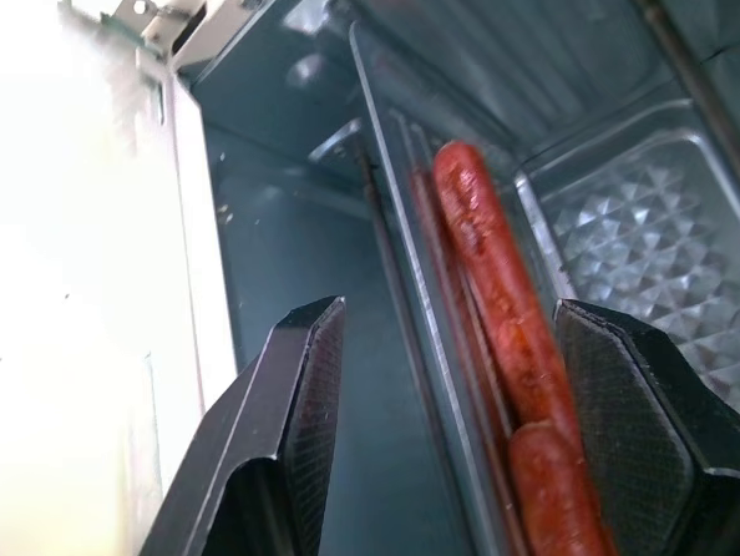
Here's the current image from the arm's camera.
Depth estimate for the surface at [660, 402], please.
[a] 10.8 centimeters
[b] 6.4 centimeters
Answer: [b]
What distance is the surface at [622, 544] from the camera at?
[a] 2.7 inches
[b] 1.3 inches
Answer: [a]
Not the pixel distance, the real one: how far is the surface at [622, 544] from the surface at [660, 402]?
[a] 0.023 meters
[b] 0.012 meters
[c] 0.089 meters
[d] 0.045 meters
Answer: [a]
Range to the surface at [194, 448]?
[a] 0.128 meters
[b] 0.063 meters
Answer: [b]
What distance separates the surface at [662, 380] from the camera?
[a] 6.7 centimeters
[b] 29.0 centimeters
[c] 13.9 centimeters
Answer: [a]
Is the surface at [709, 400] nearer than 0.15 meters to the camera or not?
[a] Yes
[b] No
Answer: [a]
